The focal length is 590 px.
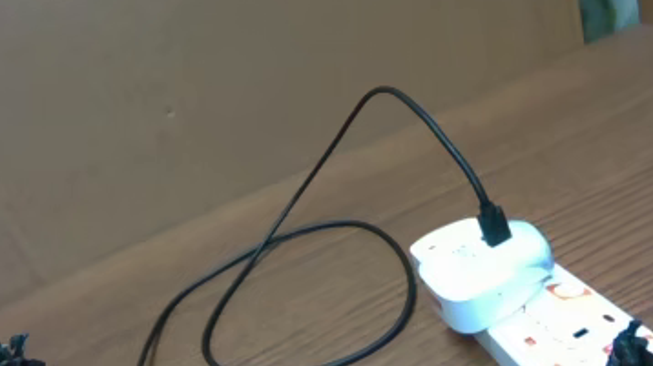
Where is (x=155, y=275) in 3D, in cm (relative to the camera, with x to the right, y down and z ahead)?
(-16.0, 8.7, 55.6)

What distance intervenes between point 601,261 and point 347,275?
0.176 meters

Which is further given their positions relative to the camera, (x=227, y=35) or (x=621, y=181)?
(x=227, y=35)

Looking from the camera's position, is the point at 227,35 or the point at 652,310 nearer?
the point at 652,310

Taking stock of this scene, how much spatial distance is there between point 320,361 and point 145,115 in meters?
0.334

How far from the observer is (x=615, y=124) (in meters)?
0.523

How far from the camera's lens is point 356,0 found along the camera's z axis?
0.616m

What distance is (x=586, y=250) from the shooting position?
395 millimetres

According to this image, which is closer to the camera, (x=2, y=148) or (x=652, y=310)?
(x=652, y=310)

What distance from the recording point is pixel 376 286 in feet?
1.410

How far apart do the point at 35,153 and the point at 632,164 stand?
54.1 centimetres

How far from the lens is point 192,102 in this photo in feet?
1.984

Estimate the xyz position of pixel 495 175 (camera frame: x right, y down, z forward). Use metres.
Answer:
(0.146, -0.007, 0.514)

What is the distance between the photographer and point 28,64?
553mm

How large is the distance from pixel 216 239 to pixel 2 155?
8.89 inches

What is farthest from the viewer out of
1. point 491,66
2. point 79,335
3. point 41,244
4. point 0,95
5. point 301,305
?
point 491,66

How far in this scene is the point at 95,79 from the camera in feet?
1.879

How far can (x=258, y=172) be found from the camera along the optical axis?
2.126 ft

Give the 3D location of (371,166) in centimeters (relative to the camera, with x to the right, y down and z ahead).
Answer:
(4.5, -1.7, 60.5)

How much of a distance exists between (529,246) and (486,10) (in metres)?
0.408

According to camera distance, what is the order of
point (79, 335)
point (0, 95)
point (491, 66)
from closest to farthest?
point (79, 335) → point (0, 95) → point (491, 66)

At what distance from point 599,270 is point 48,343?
44.6cm

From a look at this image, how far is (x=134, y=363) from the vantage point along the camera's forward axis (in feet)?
1.475
